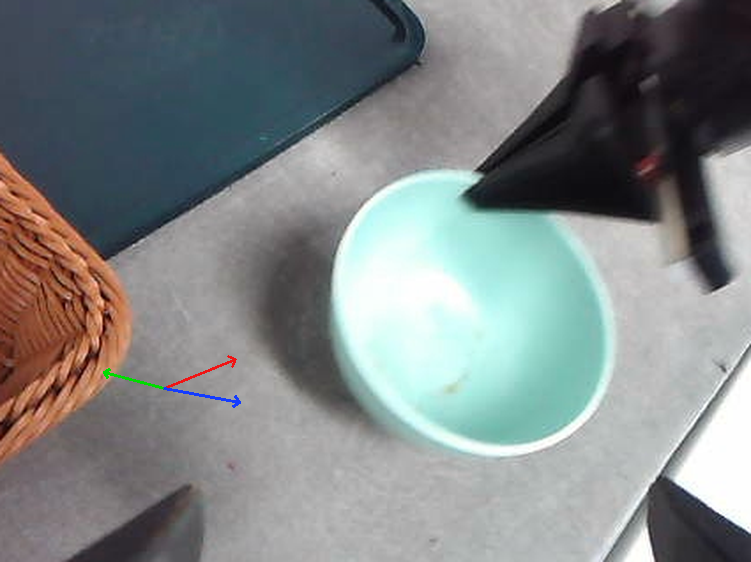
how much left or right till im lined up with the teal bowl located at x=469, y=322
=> Just about 1.9 cm right.
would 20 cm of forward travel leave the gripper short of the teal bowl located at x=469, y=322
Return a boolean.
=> true
